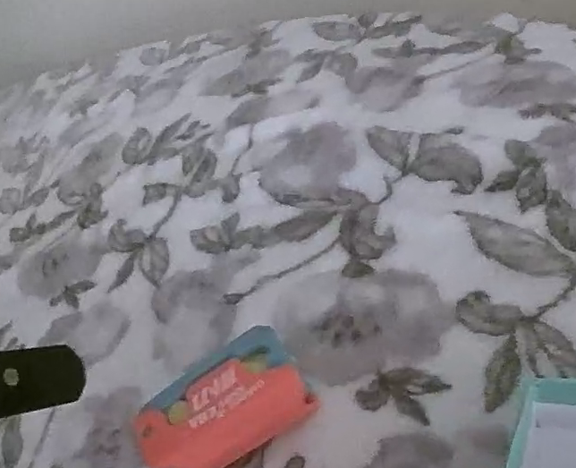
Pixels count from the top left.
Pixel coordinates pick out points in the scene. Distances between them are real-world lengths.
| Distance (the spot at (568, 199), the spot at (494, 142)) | 5 centimetres |
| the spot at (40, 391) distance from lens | 16 centimetres |
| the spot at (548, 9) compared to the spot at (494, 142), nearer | The spot at (494, 142) |
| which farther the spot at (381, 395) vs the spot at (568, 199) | The spot at (568, 199) |
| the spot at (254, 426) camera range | 19 centimetres |
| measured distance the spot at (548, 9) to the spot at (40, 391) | 42 centimetres |
